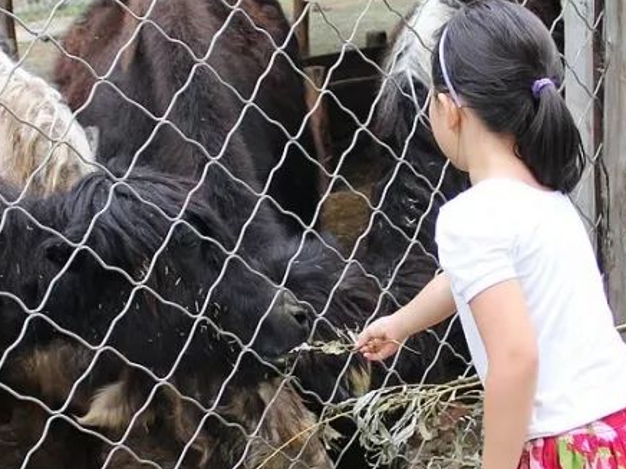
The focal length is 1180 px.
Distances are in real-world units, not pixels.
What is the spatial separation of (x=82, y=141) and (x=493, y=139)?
2.49 meters

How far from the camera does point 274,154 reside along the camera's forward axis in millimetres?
5103

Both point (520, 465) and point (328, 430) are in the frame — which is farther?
point (328, 430)

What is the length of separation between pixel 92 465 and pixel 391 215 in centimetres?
131

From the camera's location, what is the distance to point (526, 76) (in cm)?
198

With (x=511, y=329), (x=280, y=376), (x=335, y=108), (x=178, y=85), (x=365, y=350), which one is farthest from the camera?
(x=335, y=108)

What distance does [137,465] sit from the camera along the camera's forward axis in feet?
14.1

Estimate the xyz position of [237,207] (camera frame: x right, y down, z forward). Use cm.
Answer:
(-24, -9, 380)

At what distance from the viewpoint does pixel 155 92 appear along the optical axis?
14.5 ft

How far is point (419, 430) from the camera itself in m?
3.11

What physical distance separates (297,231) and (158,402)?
1287 mm

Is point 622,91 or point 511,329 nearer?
point 511,329

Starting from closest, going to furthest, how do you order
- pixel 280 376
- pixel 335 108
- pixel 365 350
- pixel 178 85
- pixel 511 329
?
pixel 511 329, pixel 365 350, pixel 280 376, pixel 178 85, pixel 335 108

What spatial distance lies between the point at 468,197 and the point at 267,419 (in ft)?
4.86

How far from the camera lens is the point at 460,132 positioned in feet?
6.78

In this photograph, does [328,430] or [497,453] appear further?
[328,430]

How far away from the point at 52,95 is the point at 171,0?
2.58 ft

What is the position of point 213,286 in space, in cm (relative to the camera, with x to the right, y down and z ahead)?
(-26, 13, 304)

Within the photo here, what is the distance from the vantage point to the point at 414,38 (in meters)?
4.37

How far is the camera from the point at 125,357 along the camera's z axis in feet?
9.65

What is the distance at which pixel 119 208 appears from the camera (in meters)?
3.03

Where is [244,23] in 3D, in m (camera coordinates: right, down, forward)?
(-0.31, -0.95, 5.31)

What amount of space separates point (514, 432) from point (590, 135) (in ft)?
5.81
